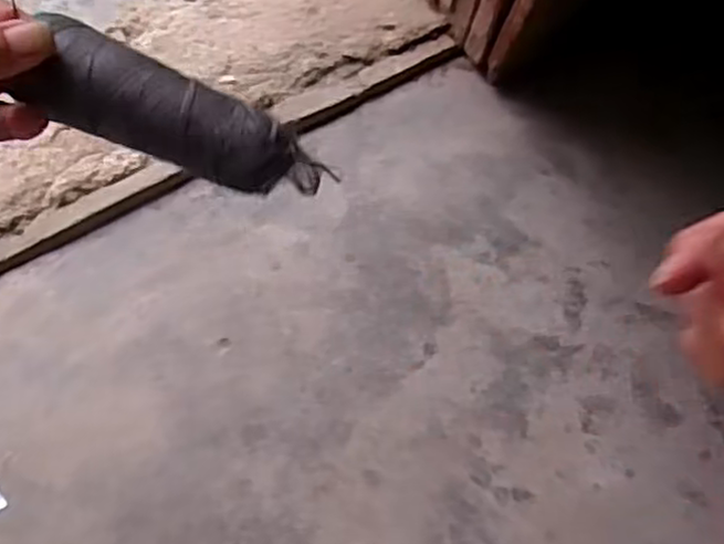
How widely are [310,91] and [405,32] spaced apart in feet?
0.643

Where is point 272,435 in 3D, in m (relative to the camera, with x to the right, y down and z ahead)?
(-0.142, 0.258, 1.210)

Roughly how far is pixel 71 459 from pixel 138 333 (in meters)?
0.230

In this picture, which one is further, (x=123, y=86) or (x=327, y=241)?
(x=327, y=241)

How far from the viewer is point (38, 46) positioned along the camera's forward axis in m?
0.285

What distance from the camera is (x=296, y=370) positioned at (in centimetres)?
131.1

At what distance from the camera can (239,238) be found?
133.0 cm

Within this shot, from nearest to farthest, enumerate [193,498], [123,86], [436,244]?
[123,86] → [193,498] → [436,244]

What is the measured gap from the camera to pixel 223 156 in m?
0.286

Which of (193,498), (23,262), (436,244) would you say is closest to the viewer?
(193,498)

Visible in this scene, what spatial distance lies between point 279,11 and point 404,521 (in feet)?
2.877

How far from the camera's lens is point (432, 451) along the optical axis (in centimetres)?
125.6

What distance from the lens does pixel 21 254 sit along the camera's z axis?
123.8cm

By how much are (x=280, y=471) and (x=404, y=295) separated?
1.158ft

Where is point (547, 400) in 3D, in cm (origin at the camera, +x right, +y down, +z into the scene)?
(28.3, 20.2, 126.7)

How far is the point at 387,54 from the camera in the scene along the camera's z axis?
138.4 cm

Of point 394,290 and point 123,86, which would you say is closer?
point 123,86

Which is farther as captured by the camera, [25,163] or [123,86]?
[25,163]

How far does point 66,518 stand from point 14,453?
0.136 m

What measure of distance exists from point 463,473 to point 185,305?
0.526 m

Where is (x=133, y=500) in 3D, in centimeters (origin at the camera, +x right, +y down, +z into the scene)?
(-34.8, 34.9, 113.5)

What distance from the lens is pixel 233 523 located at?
1196mm

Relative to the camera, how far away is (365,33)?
1.389m
